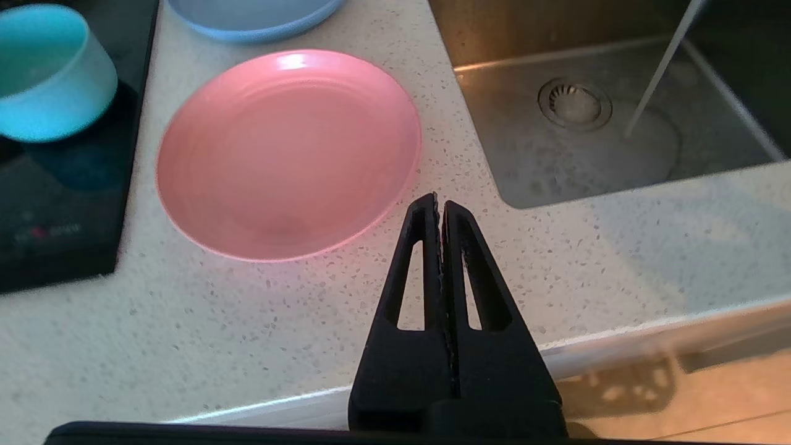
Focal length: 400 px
Would you mind estimating how wide the pink plate at 287,151 is?
A) 34 cm
B) 57 cm
C) 20 cm
-> C) 20 cm
